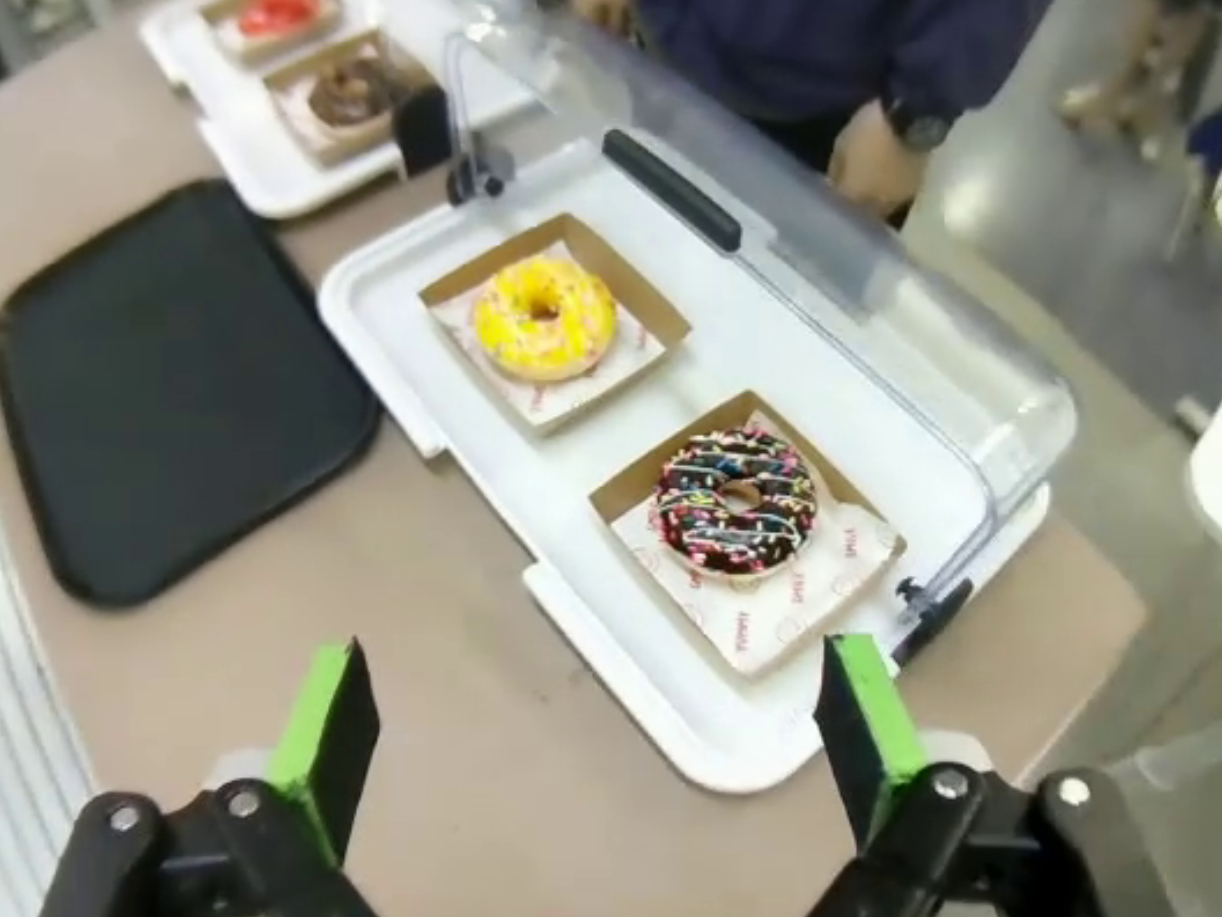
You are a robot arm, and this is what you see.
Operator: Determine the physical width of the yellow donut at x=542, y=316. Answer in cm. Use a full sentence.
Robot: Measured across, the yellow donut at x=542, y=316 comes to 9.1 cm.
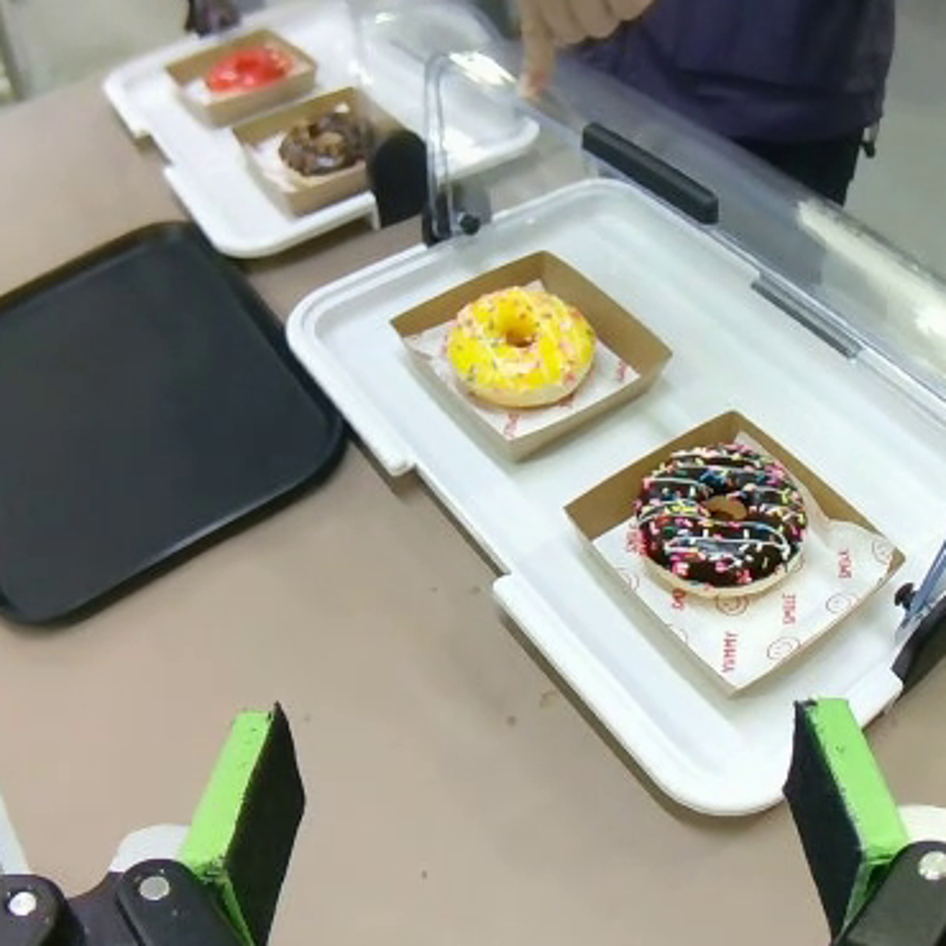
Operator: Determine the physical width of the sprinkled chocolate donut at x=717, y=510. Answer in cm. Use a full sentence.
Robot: Measured across, the sprinkled chocolate donut at x=717, y=510 comes to 9.0 cm.
